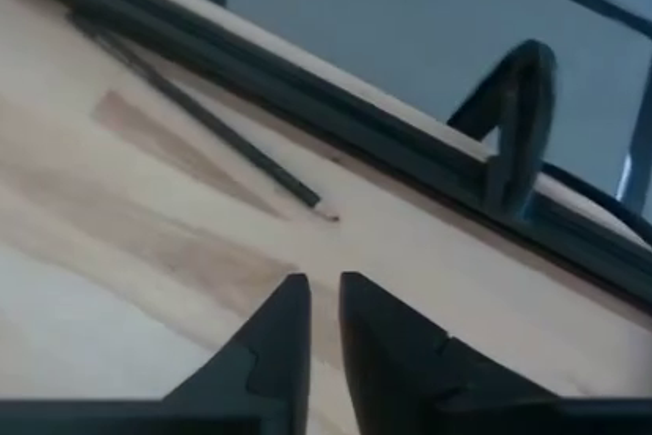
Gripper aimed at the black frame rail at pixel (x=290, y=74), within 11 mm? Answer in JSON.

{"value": false}

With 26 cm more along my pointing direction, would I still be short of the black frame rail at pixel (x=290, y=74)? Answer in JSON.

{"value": false}

